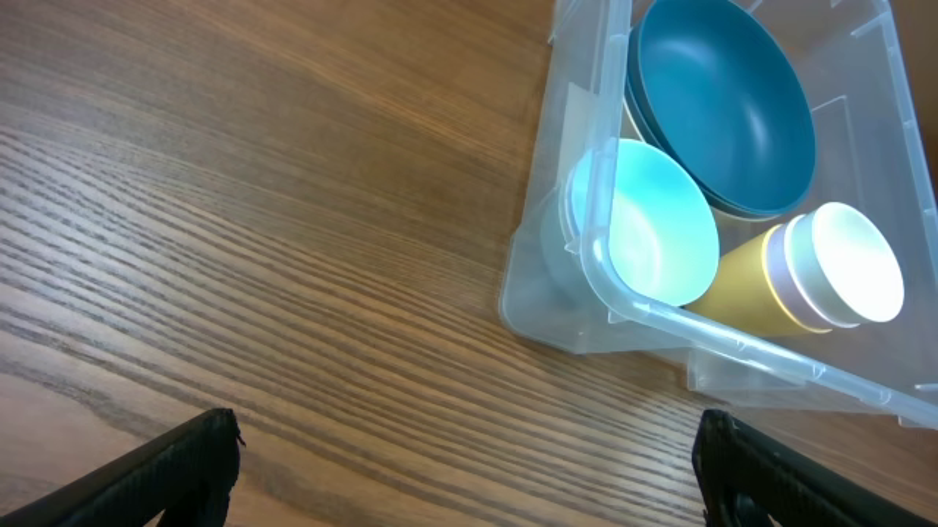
Operator: what sideways move puts the gripper in line with the container seen at [548, 308]?
Robot: Right 4.5 centimetres.
Operator: what sideways move puts the gripper in line with the light blue bowl seen at [663, 226]?
Robot: Right 14.6 centimetres.
Operator: how much further does the gripper need to advance to be level with the container seen at [548, 308]
Robot: 16.0 centimetres.
Operator: how far till the fingertips are even with the light blue bowl seen at [663, 226]
Robot: 26.2 centimetres.
